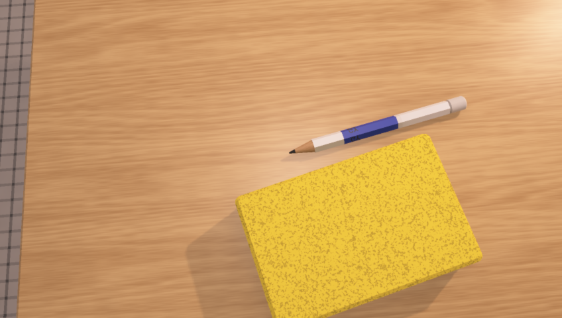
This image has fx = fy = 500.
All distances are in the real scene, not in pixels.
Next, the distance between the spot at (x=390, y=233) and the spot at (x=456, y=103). 9.2 cm.
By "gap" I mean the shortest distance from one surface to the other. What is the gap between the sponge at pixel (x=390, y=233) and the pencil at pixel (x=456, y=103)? 1.2 cm.
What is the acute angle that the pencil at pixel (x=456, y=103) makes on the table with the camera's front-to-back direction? 74°.
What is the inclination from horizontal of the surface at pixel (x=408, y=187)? 0°.
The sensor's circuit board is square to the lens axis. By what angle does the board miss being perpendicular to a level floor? 75°.
